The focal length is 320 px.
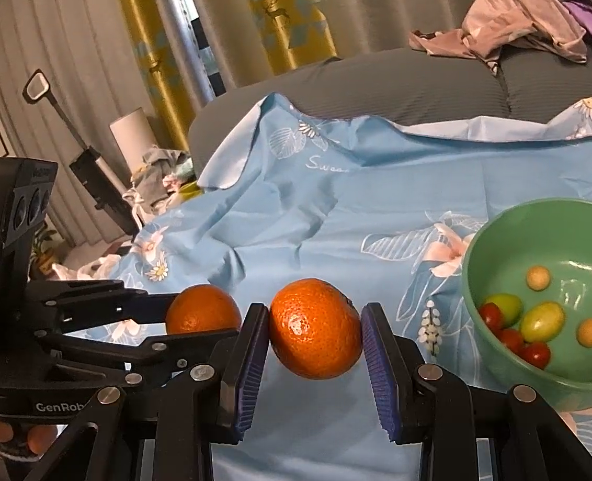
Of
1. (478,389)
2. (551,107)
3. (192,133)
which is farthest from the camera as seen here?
(192,133)

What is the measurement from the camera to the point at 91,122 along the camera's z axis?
4.466 ft

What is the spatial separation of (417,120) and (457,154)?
10.0 centimetres

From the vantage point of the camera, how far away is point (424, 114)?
1.766 feet

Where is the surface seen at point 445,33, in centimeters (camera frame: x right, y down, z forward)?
(33.2, -46.8, 55.9)

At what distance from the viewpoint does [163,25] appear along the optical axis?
943 mm

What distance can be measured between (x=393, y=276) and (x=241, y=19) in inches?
41.75

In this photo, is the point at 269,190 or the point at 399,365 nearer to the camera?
the point at 399,365

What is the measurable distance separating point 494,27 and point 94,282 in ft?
2.270

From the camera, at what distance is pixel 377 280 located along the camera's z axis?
355mm

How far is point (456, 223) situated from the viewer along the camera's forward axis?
1.169 ft

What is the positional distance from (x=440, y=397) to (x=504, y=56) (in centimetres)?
65.5

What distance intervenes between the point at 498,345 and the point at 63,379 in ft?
0.751

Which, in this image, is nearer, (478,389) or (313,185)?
(478,389)

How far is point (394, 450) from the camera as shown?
18.1 centimetres

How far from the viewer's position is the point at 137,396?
0.073 m

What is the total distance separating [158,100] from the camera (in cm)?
119.7

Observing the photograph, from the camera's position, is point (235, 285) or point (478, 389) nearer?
point (478, 389)

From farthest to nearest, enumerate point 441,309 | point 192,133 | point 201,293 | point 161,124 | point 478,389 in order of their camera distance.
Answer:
point 161,124, point 192,133, point 441,309, point 201,293, point 478,389

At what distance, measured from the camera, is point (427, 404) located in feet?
0.228

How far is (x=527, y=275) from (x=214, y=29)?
1.131 metres

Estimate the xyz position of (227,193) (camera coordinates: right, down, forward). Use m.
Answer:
(-0.143, -0.096, 0.659)

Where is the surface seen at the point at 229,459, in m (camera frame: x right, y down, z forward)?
(-0.060, 0.187, 0.225)
